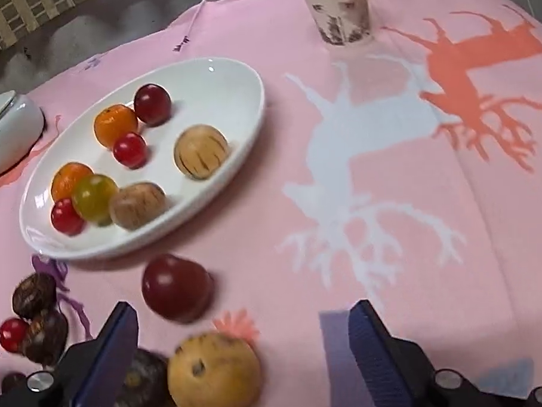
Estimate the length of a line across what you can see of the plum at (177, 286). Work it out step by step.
Actual size ~ 3.8 cm
Edge pixels: (167, 320), (187, 258)
Apparent size = sqrt((187 - 167)**2 + (320 - 258)**2) = 65 px
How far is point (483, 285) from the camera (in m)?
0.155
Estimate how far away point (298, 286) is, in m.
0.201
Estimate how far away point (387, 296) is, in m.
0.176
